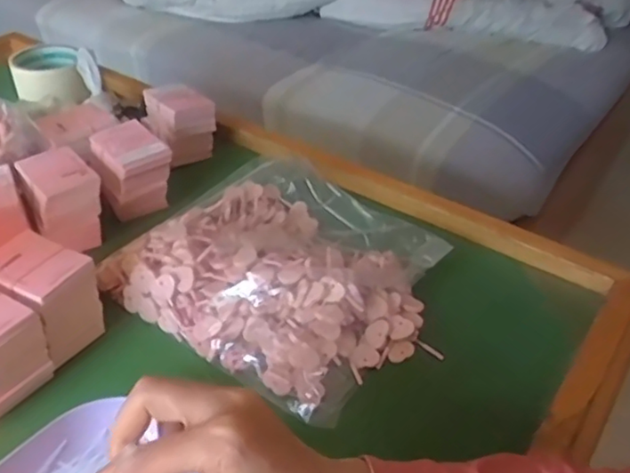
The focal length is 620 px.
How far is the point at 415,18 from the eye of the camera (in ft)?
4.598

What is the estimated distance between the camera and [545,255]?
53.4 cm

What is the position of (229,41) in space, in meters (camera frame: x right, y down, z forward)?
(-0.193, -0.438, 1.395)

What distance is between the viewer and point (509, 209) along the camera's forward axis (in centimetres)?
110.7

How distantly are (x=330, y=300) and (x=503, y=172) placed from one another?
728mm

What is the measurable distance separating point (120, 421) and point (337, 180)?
1.280 feet

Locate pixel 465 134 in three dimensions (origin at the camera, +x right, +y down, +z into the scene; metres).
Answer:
(0.265, -0.179, 1.093)

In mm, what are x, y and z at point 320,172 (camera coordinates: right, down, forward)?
(6, -65, 635)

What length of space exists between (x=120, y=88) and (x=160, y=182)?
10.16 inches

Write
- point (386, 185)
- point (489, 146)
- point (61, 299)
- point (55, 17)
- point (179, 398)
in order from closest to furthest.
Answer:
point (179, 398) < point (61, 299) < point (386, 185) < point (489, 146) < point (55, 17)

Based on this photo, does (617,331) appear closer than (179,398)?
No

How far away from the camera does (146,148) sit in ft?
1.837

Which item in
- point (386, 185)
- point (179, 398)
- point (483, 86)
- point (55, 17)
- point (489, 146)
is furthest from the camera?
point (55, 17)

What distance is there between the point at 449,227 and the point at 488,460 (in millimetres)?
272

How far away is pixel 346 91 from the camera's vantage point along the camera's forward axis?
1.196 meters

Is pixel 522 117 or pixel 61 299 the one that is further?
pixel 522 117

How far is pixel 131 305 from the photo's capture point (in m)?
0.478

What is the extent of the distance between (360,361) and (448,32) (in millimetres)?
1063

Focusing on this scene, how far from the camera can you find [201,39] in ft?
4.614

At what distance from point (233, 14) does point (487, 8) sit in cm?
55.1

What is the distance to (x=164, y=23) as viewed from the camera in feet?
4.656

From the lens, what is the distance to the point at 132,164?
0.541m

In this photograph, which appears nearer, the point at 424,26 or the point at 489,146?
the point at 489,146
